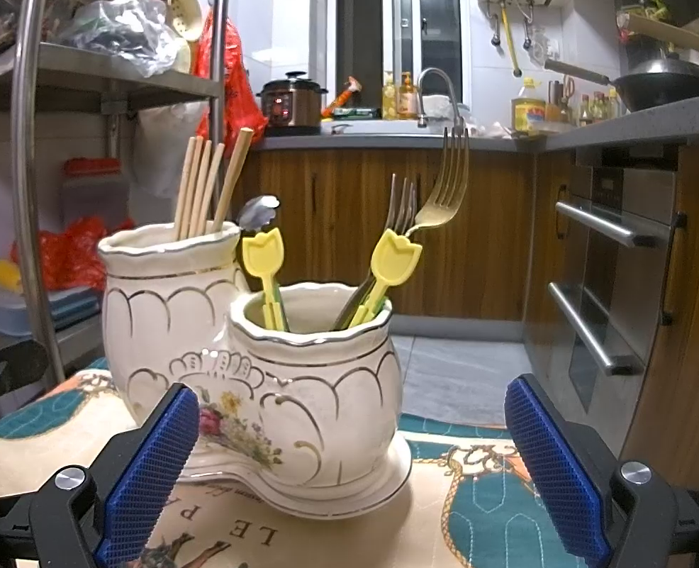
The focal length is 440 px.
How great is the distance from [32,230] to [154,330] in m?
0.443

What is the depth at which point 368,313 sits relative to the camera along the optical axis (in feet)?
0.707

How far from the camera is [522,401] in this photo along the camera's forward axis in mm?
100

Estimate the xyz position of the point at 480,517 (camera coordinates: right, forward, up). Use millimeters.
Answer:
(73, 214, -132)

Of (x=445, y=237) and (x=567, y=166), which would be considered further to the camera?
(x=445, y=237)

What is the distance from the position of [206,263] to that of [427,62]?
2194mm

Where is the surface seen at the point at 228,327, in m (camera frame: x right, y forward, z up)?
(-0.059, 0.208, -0.021)

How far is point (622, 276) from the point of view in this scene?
648 millimetres

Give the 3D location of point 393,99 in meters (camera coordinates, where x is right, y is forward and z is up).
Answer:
(0.219, 2.027, 0.912)

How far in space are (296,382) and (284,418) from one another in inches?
0.72

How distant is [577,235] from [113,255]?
996 mm

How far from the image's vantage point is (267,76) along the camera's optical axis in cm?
192.7

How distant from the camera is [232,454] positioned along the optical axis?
0.223 m

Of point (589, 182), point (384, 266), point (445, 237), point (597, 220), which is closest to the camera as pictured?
point (384, 266)

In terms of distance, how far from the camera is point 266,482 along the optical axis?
217mm

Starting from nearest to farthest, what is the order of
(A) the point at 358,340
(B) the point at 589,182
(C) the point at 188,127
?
1. (A) the point at 358,340
2. (B) the point at 589,182
3. (C) the point at 188,127

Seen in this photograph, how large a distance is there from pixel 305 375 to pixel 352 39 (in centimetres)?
232.6

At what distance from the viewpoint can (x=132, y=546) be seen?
0.064 meters

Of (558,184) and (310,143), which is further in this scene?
(310,143)

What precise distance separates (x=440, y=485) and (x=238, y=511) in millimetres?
122

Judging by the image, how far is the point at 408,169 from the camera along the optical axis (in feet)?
5.073

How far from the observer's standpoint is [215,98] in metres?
0.900
